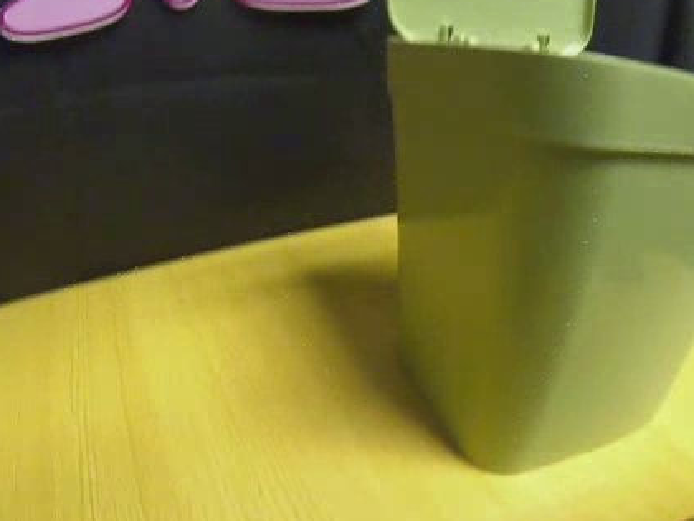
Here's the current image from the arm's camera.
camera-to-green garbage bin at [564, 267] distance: 23.1 cm
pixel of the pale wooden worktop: [45, 467]
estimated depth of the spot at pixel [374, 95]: 55.6 cm
